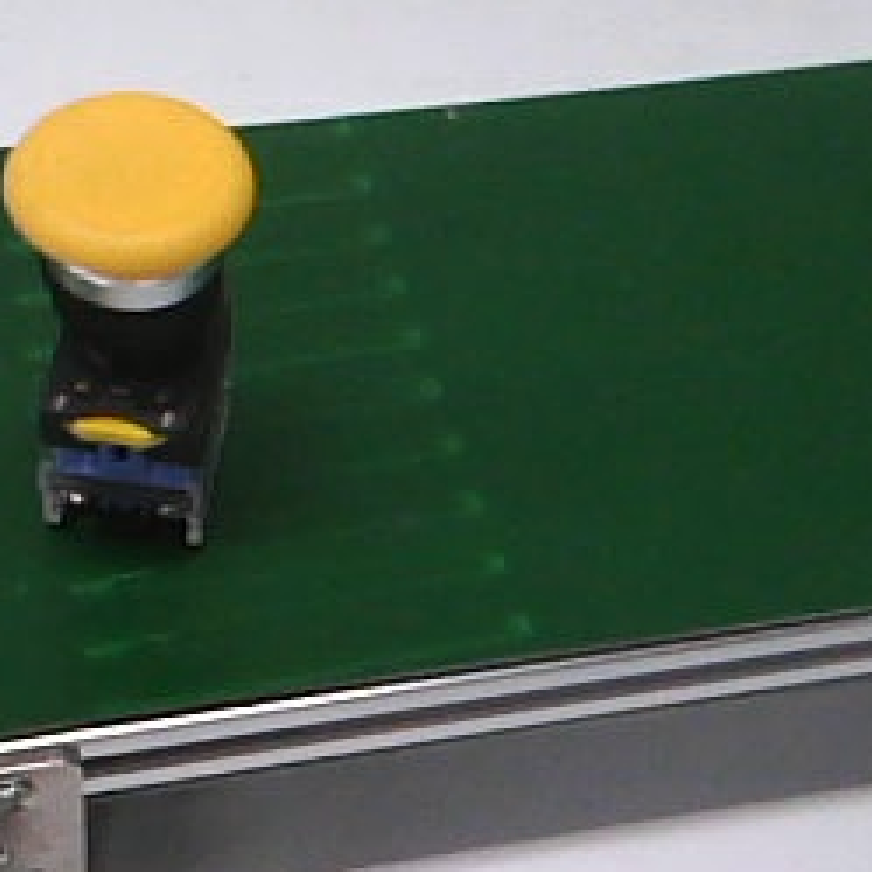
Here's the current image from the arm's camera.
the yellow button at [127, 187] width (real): 0.04 meters
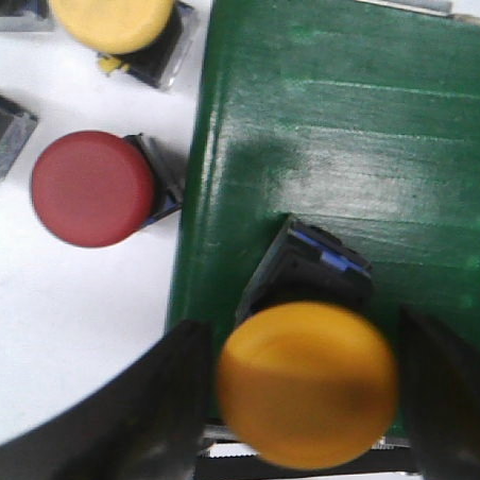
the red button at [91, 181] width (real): 0.04 meters
